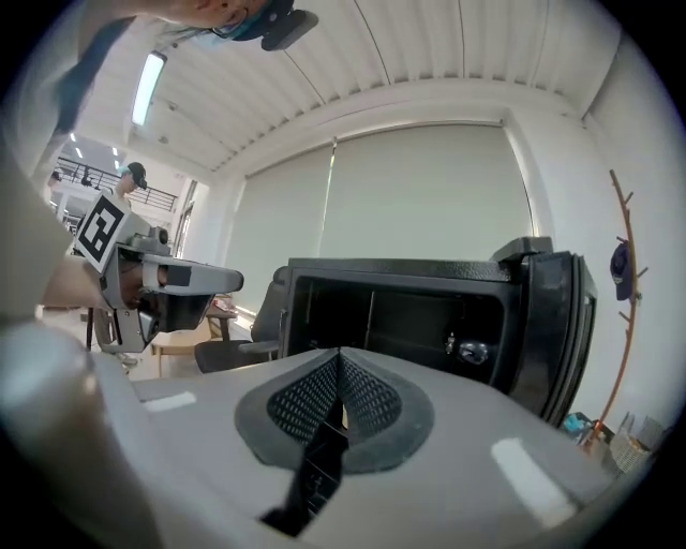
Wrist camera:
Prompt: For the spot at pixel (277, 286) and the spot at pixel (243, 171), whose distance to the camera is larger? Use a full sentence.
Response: For the spot at pixel (277, 286) versus the spot at pixel (243, 171), the deeper object is the spot at pixel (243, 171).

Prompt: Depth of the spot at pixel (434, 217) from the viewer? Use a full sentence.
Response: The spot at pixel (434, 217) lies at roughly 1.05 meters from the camera.

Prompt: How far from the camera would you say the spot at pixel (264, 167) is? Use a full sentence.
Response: In camera coordinates, the spot at pixel (264, 167) has a depth of 2.03 meters.

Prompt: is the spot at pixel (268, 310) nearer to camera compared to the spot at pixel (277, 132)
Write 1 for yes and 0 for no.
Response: 1

